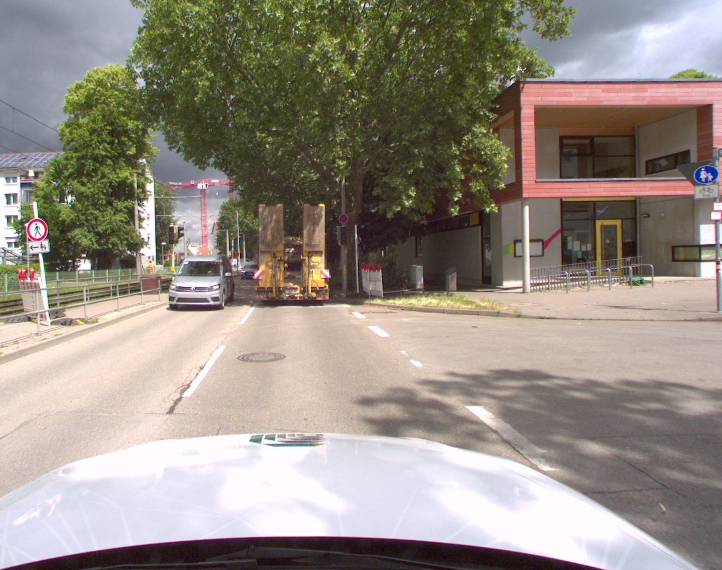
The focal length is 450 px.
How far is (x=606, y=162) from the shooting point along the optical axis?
25043mm

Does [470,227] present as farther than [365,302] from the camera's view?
Yes

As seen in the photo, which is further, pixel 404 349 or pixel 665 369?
pixel 404 349

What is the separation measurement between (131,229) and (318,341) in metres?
35.3

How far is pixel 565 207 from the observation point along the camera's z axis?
2559 centimetres

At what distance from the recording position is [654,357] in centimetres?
752

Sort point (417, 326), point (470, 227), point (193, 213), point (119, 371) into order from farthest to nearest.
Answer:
point (193, 213), point (470, 227), point (417, 326), point (119, 371)

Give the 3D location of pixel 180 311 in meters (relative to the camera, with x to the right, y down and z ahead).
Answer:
(-5.53, 0.82, 13.15)

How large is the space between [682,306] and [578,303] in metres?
2.19

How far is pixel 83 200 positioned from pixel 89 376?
34460mm

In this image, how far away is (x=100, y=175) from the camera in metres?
35.2

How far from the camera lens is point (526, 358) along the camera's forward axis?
730 centimetres

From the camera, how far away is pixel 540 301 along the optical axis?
1508cm

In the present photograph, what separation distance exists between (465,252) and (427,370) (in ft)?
64.2

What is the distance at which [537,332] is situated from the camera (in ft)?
31.8

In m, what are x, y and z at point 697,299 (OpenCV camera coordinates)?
(8.82, 0.32, 14.16)

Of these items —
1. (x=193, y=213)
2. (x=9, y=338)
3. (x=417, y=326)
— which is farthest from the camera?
(x=193, y=213)

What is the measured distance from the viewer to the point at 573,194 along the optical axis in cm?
1879

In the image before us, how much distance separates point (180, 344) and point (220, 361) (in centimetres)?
199

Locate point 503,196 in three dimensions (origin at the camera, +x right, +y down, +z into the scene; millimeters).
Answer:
(5566, -3605, 19710)

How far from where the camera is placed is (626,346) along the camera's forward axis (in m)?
8.36

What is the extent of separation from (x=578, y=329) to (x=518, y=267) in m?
12.2

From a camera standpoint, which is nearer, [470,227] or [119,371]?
[119,371]
